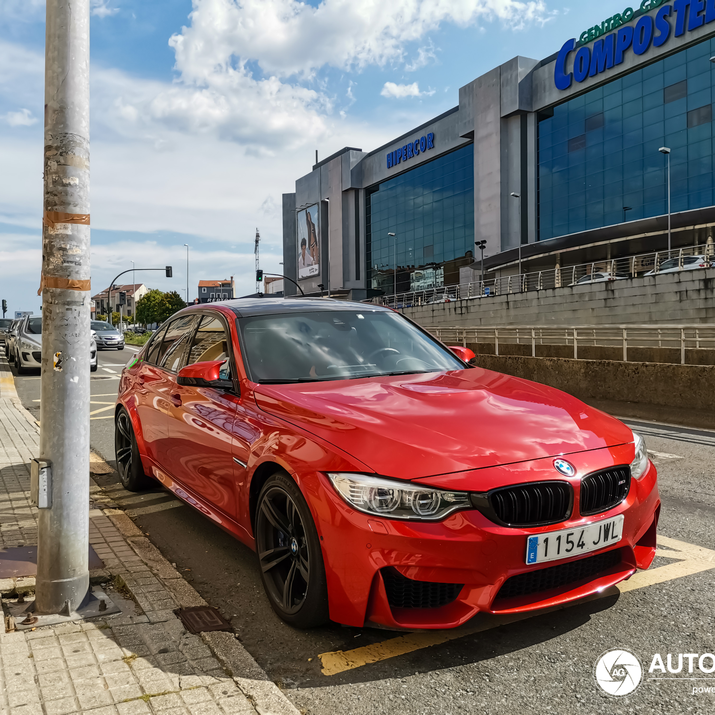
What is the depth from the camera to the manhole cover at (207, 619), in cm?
334.8
